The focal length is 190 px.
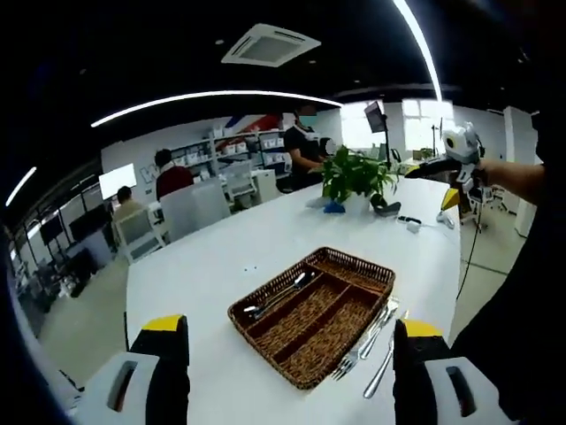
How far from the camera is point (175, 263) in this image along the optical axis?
0.688 m

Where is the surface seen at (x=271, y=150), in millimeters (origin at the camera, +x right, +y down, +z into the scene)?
(-702, -2431, 5355)

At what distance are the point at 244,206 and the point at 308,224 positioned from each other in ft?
9.015

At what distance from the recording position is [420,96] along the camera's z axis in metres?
3.132

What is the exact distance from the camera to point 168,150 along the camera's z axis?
1.810 metres

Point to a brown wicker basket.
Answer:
(262, 348)

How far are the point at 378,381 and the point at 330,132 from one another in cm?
657.9

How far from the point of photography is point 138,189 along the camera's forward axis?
3668mm

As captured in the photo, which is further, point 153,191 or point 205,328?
point 153,191

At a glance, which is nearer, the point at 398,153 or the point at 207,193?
the point at 207,193

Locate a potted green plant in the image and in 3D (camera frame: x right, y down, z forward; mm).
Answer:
(355, 178), at (266, -221, 749)

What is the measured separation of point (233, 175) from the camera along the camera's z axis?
9.185ft

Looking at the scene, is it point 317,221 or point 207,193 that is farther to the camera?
point 207,193

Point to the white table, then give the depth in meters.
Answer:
(203, 274), 0.601 meters

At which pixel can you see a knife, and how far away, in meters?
[383,365], 0.251 meters

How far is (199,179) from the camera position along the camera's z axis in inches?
183.54

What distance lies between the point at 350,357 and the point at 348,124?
243.78 inches

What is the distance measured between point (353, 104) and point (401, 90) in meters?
1.668

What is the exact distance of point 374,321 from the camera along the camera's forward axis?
0.351 m

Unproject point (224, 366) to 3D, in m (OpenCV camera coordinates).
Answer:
(-0.142, 0.276, 0.287)

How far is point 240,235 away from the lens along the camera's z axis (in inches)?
33.70
